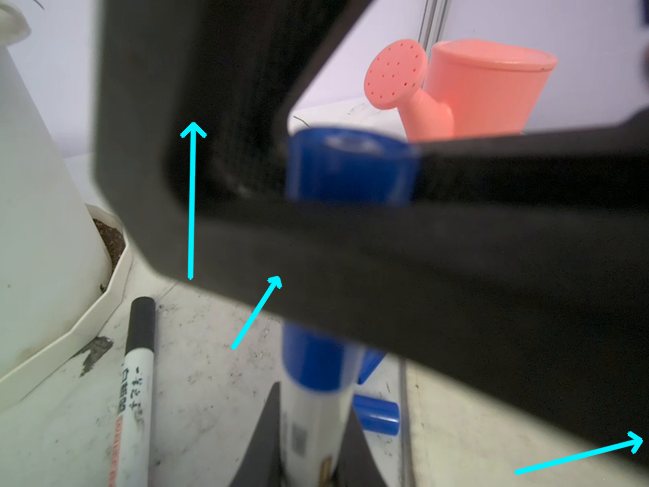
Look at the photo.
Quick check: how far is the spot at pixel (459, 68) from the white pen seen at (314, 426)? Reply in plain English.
Looks like 254 millimeters.
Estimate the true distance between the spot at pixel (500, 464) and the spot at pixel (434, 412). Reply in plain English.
Looks like 30 millimeters.
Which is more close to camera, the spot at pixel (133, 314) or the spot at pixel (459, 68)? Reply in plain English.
It looks like the spot at pixel (133, 314) is nearer.
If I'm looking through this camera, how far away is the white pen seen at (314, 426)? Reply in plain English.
That's 53 millimeters.
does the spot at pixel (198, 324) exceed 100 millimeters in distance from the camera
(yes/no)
yes
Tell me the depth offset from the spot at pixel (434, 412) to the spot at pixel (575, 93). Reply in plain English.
Estimated 285 millimeters.
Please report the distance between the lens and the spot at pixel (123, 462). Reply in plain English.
It's about 108 millimeters away.
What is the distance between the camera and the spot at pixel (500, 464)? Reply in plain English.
127 millimeters.
